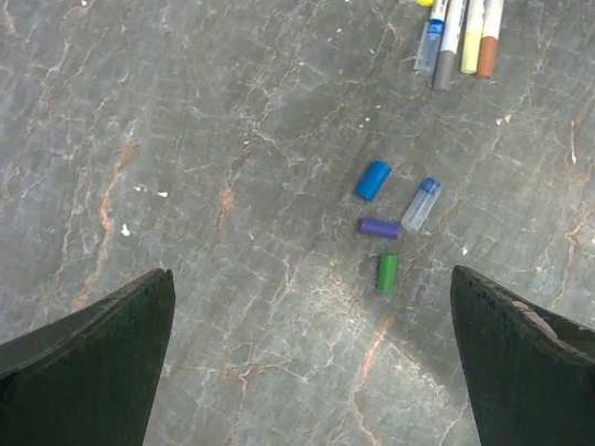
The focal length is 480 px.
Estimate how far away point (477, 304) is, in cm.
12.3
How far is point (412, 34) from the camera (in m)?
0.383
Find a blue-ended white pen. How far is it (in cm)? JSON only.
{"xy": [426, 57], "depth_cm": 37.3}
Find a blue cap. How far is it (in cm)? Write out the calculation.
Position in the image: (378, 172)
Edge pixels: (362, 198), (384, 163)
Size in the image = sqrt((384 - 362)^2 + (198 - 163)^2) = 41 px
True size ≈ 3.3 cm
Distance from the camera = focal length * true size / size in the image = 480 * 3.3 / 41 = 38.6 cm
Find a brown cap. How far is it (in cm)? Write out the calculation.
Position in the image: (488, 44)
Edge pixels: (484, 77), (490, 38)
Size in the image = sqrt((490 - 484)^2 + (77 - 38)^2) = 39 px
True size ≈ 3.0 cm
Distance from the camera = focal length * true size / size in the image = 480 * 3.0 / 39 = 36.9 cm
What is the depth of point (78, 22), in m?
0.418
